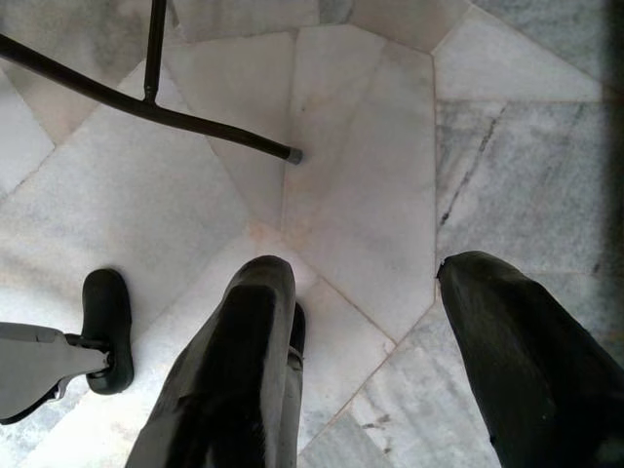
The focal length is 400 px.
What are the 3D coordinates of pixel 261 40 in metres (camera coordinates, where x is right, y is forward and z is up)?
(-0.084, 0.662, 0.320)

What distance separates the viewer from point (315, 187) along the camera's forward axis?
0.647 metres

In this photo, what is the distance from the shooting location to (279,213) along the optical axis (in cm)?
64.6

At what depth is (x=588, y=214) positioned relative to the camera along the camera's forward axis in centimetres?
64.3

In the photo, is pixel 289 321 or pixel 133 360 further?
pixel 133 360

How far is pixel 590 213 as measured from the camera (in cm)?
64.3

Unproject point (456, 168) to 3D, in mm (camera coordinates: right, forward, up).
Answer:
(238, 647, 102)

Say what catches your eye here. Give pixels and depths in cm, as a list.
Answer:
- thin black leg (147, 108): 50.9 cm
- pale tiled floor (370, 146): 65.0 cm

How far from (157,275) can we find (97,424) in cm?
25.8

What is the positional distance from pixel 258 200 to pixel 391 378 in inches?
14.08

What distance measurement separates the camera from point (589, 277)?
0.638 m

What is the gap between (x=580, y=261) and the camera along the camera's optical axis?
639mm

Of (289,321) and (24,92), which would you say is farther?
(24,92)

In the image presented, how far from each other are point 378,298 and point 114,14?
65.0 cm

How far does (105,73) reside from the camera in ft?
2.173

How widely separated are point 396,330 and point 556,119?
43.8 cm

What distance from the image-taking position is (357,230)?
643 millimetres
